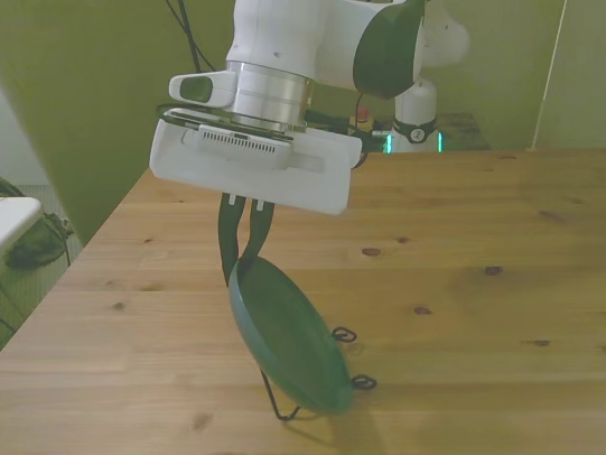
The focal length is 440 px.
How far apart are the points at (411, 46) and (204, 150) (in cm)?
23.1
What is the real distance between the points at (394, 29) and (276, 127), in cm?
15.2
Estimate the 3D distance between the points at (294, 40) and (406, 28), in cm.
11.9
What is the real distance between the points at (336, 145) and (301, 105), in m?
0.049
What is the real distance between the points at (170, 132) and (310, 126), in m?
0.135
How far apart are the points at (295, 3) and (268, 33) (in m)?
0.034
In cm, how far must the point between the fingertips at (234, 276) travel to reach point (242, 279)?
1.6
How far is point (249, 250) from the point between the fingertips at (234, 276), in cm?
3.9
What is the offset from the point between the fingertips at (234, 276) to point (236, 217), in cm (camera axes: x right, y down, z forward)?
0.7, -6.3, -1.8
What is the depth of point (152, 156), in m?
0.426
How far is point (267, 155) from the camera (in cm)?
42.5
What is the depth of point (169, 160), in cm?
42.7
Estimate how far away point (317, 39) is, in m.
0.410
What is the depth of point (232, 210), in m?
0.439
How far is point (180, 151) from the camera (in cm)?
42.5
